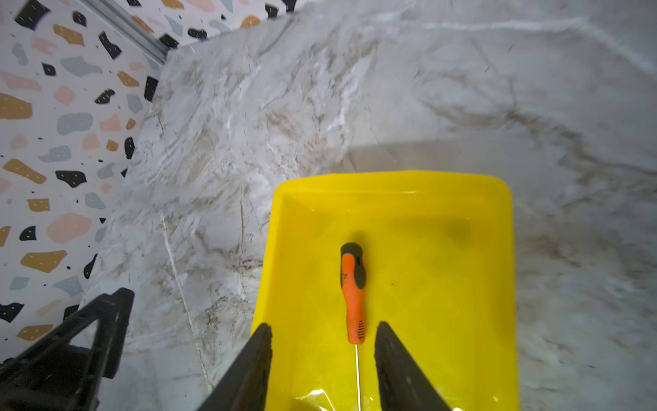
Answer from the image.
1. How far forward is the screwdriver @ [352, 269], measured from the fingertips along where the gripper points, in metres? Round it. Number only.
0.11
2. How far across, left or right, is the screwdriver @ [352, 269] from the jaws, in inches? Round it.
right 1
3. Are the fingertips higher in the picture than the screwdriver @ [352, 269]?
no
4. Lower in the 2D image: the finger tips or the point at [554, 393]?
the point at [554, 393]
